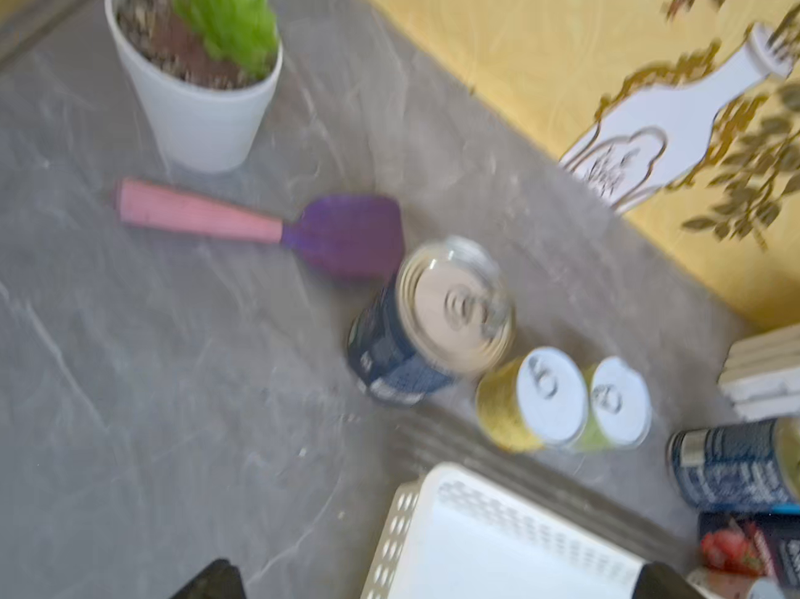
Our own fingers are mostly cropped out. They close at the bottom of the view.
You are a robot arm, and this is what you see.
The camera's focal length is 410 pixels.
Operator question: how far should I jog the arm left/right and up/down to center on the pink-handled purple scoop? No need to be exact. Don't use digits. left by seven centimetres, up by one centimetre
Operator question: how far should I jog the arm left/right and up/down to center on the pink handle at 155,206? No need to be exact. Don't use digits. left by eighteen centimetres, up by five centimetres
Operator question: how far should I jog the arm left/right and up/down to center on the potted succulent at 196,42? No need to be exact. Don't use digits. left by fourteen centimetres, up by thirteen centimetres
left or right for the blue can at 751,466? right
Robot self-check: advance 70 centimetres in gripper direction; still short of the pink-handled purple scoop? nope
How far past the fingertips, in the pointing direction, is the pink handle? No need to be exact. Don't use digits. twenty-one centimetres
